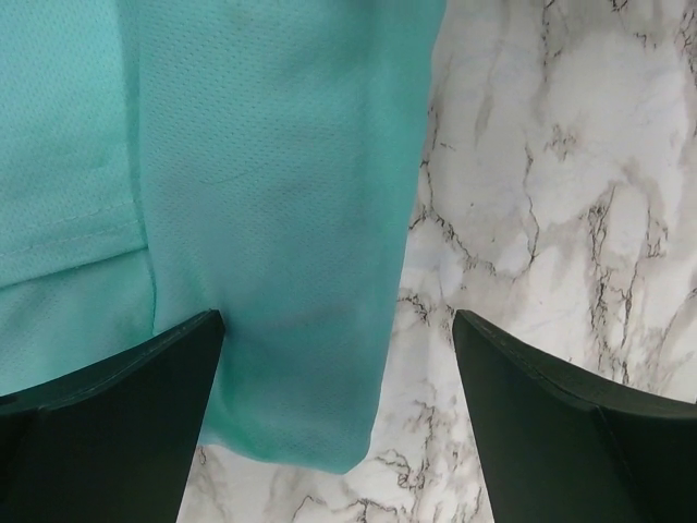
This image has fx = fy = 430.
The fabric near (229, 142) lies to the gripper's left.
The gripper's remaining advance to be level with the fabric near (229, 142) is 2 centimetres.
